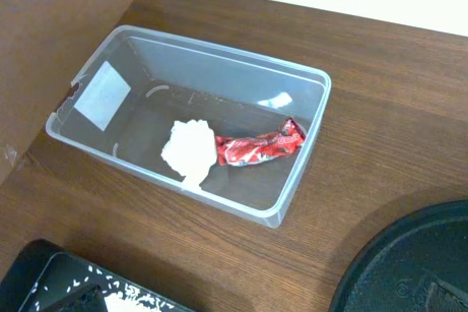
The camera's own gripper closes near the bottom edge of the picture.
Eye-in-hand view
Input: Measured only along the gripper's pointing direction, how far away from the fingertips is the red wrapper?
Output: approximately 338 mm
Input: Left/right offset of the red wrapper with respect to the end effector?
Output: 36 mm left
